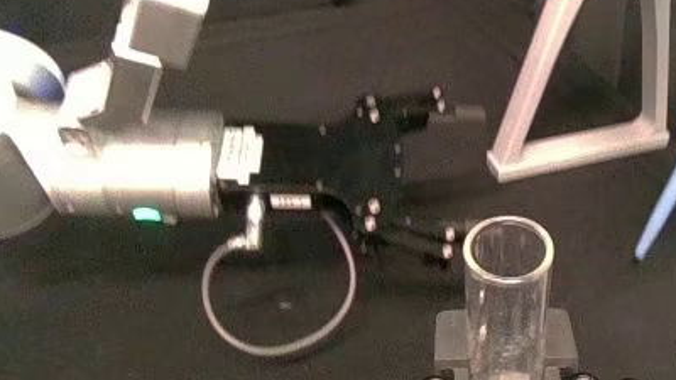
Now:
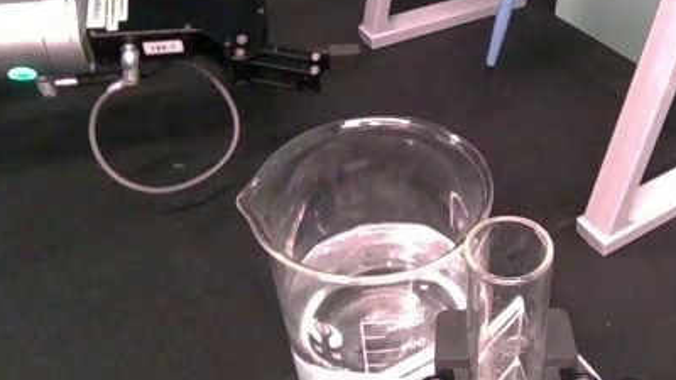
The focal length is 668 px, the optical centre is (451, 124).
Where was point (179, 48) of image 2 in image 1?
[307, 203]
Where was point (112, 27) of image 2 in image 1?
[243, 181]
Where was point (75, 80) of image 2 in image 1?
[196, 222]
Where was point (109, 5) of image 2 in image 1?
[242, 151]
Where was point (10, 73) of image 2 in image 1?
[135, 212]
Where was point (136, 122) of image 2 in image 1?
hidden
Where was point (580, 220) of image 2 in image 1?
out of view
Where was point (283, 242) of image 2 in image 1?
out of view
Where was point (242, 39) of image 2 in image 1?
[375, 207]
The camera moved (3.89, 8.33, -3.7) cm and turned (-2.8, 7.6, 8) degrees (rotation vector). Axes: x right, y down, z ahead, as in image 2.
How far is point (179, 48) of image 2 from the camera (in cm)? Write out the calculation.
Same point in image 1: (307, 203)
Lens distortion: small
Without the rotation = (307, 203) rotated by (2.8, -7.6, -8) degrees = (223, 199)
Parallax in y = 199 - 48 = 151 px
Pixels from centre = 199 - 124 = 75 px
Depth = (focal length · move down - pixels from centre · move ahead) / parallax = (668 · 8.33 - 75 · (-3.7)) / 151 = (5564.44 - (-277.5)) / 151 = 5841.94 / 151 = 38.7 cm
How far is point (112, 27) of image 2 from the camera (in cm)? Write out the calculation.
Same point in image 1: (243, 181)
Lens distortion: small
Without the rotation = (243, 181) rotated by (2.8, -7.6, -8) degrees = (151, 186)
Parallax in y = 186 - 27 = 159 px
Pixels from centre = 186 - 124 = 62 px
Depth = (focal length · move down - pixels from centre · move ahead) / parallax = (668 · 8.33 - 62 · (-3.7)) / 159 = (5564.44 - (-229.4)) / 159 = 5793.84 / 159 = 36.4 cm
